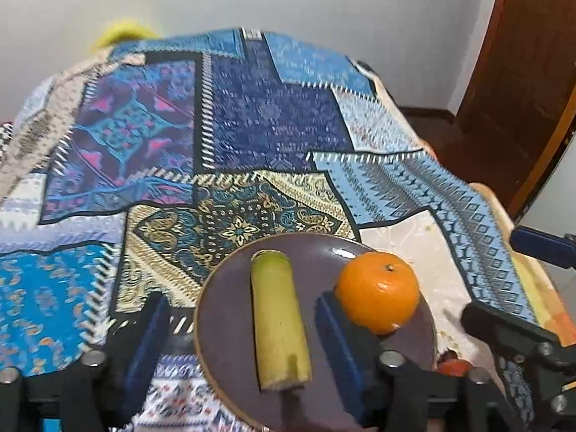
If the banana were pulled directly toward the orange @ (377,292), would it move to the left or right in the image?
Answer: right
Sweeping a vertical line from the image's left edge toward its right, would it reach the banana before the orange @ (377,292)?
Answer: yes
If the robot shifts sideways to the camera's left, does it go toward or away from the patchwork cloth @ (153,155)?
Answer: toward
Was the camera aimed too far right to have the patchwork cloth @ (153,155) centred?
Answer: yes
